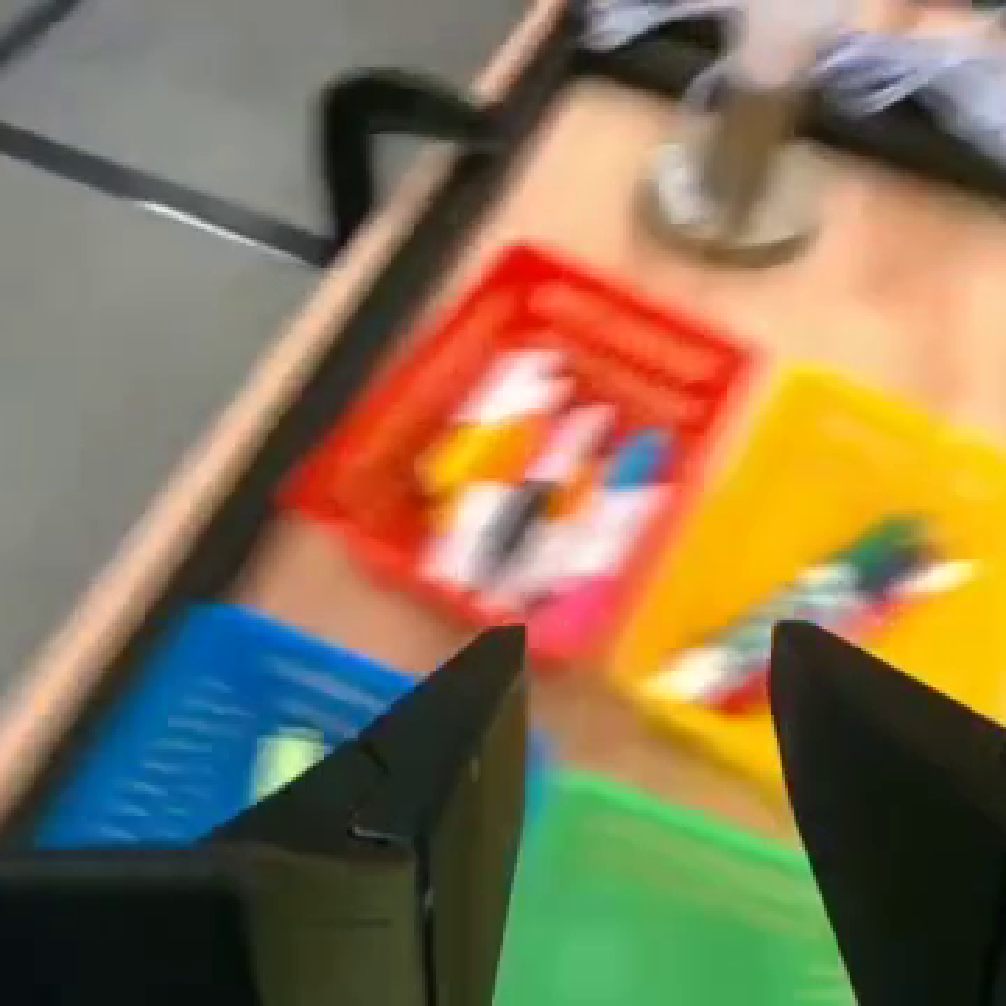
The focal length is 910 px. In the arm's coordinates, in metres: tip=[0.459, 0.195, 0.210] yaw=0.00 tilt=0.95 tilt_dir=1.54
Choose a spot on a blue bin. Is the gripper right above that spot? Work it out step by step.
Blue bin: at (194, 741)
Going straight down, the gripper lands at: (584, 953)
Error right in the picture: about -0.125 m
Error up in the picture: about 0.056 m
Picture right, in the arm's axes = (cos(yaw), sin(yaw)) = (cos(0.00), sin(0.00)) = (1.000, 0.000)
Picture up, in the arm's axes = (-sin(yaw), cos(yaw)) = (0.000, 1.000)
Move = error right * picture right + error up * picture up = -0.125 * (1.000, 0.000) + 0.056 * (0.000, 1.000) = (-0.125, 0.056) m
Target = tip + move = (0.459, 0.195) + (-0.125, 0.056) = (0.334, 0.251) m
Length of the move = sqrt((-0.125)^2 + 0.056^2) = 0.137 m
Lined up (within 0.02 m)? 0.137 >= 0.02, so no
